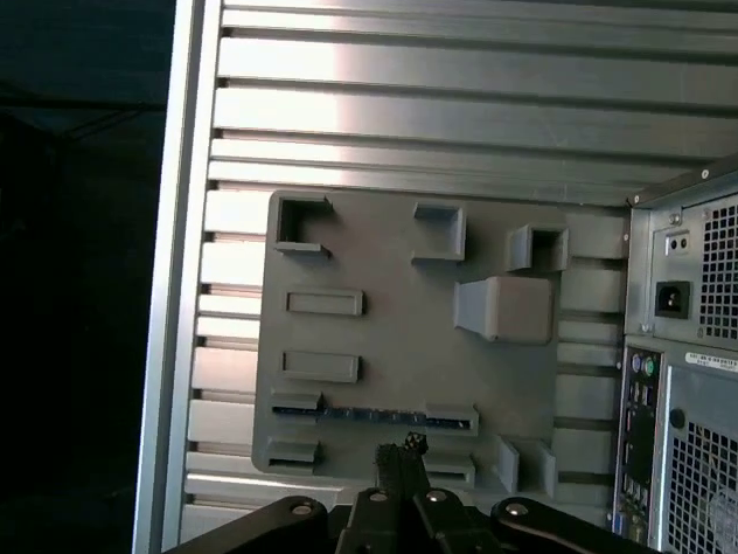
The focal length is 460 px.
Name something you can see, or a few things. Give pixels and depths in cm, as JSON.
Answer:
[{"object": "grey holder tray", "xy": [382, 265], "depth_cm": 34.1}, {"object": "ram", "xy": [373, 414], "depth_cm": 32.7}]

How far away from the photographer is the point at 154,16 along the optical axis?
120.4 centimetres

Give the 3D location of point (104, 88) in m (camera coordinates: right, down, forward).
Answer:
(-0.688, -0.490, 1.197)

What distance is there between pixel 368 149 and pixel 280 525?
0.293 meters

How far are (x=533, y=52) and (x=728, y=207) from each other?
17.8 cm

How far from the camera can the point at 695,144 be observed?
0.343 meters

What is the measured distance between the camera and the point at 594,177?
0.344 m

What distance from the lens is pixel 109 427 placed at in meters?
1.144

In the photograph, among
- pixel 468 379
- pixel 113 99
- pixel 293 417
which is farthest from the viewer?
pixel 113 99

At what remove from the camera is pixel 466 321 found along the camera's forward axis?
29.2 centimetres

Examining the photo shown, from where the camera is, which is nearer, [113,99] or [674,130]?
[674,130]

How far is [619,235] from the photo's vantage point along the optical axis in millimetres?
342

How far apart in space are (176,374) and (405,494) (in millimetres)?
269

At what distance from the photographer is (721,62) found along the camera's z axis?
345mm

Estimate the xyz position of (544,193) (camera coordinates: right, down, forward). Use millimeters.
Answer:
(131, -62, 345)

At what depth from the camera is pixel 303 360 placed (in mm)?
331

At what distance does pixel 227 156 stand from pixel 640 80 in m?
0.318

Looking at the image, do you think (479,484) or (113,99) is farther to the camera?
(113,99)
